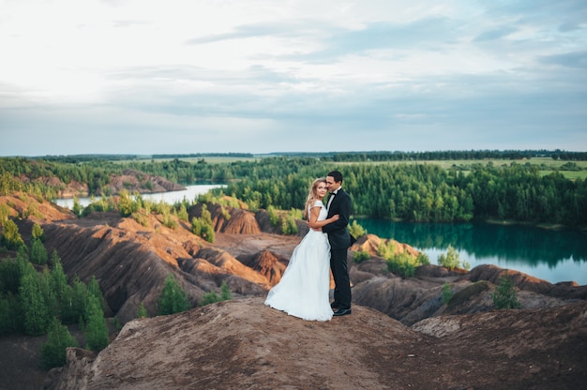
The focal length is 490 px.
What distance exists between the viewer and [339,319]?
11125mm

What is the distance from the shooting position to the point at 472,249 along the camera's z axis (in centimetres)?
6925

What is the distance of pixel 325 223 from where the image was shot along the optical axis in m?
10.1

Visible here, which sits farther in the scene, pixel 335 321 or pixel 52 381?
pixel 52 381

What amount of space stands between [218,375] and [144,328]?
4781mm

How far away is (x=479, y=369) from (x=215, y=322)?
5486 millimetres

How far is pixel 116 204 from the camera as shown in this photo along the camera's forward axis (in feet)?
240

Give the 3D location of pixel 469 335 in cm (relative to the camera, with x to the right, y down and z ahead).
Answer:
(388, 309, 1071)

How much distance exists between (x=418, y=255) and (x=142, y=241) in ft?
91.9

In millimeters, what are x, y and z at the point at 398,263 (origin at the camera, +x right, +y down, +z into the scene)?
(9646, 6359, 44812)

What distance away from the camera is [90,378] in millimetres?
10227

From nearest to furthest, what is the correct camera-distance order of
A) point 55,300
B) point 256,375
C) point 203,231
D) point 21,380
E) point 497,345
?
1. point 256,375
2. point 497,345
3. point 21,380
4. point 55,300
5. point 203,231

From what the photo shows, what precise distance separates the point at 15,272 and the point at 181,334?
28.2 m

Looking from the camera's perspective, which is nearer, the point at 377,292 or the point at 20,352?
the point at 20,352

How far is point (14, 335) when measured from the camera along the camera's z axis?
2820 cm

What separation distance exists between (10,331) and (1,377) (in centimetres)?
554

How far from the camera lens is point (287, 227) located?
68.5 metres

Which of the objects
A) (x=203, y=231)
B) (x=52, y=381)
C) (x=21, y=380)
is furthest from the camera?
(x=203, y=231)

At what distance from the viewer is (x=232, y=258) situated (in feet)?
141

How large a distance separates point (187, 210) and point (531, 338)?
68.8m

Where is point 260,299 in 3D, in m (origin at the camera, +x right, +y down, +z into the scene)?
(-0.89, 2.78, 12.91)

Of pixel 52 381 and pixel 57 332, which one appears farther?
pixel 57 332

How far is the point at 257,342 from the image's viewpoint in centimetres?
920
